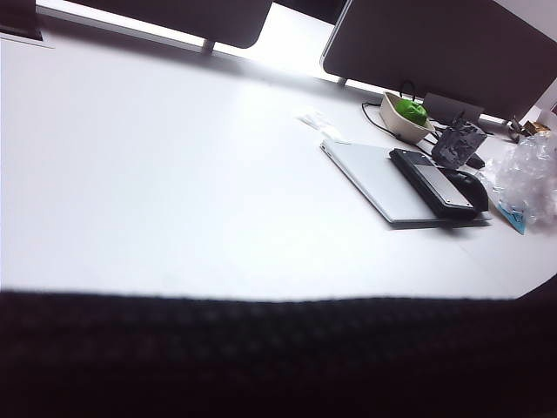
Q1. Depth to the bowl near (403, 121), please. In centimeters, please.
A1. 93.9 cm

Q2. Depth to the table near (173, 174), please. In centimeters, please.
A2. 46.9 cm

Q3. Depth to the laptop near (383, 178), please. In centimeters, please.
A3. 70.9 cm

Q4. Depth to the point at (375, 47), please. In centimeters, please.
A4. 98.9 cm

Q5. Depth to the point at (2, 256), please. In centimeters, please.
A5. 30.2 cm

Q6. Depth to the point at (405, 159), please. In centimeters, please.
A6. 76.2 cm

